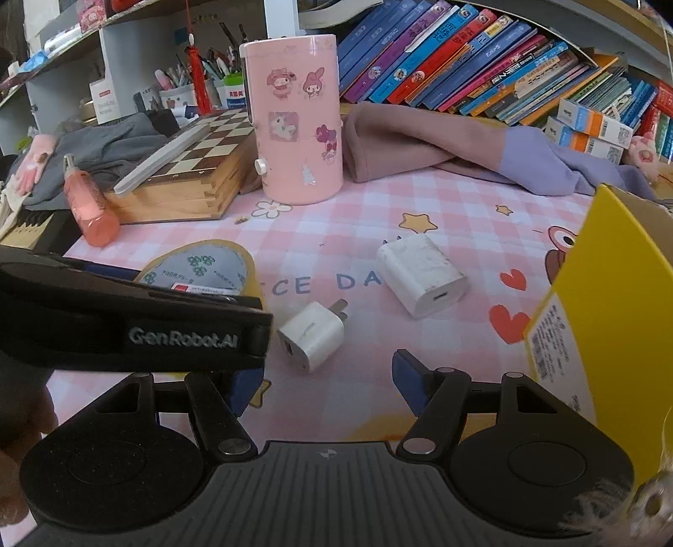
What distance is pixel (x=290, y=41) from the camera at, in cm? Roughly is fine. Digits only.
19
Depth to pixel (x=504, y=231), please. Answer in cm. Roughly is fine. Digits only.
26
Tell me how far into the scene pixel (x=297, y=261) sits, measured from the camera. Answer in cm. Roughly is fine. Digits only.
24
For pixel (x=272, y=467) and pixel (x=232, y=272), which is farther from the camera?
pixel (x=232, y=272)
